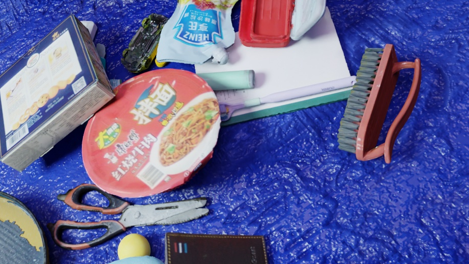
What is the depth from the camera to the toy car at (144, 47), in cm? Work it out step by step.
Edge pixels: (163, 15), (129, 71)
True size across the view ≈ 10.4 cm
Size in pixels = √((163 - 129)² + (71 - 15)²) = 66 px
Focal length ≈ 470 px
Depth = focal length · true size / size in pixels = 470 · 10.4 / 66 = 74.1 cm
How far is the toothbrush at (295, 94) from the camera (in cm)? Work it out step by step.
Edge pixels: (219, 112), (354, 84)
True size across the view ≈ 18.4 cm
Size in pixels = √((354 - 219)² + (112 - 84)²) = 138 px
Depth = focal length · true size / size in pixels = 470 · 18.4 / 138 = 62.7 cm
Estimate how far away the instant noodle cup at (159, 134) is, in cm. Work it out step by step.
Edge pixels: (83, 134), (218, 133)
True size across the view ≈ 17.9 cm
Size in pixels = √((218 - 83)² + (134 - 133)²) = 135 px
Depth = focal length · true size / size in pixels = 470 · 17.9 / 135 = 62.3 cm
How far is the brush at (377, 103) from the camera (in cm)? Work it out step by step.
Edge pixels: (393, 45), (356, 156)
True size across the view ≈ 14.2 cm
Size in pixels = √((393 - 356)² + (156 - 45)²) = 117 px
Depth = focal length · true size / size in pixels = 470 · 14.2 / 117 = 57.0 cm
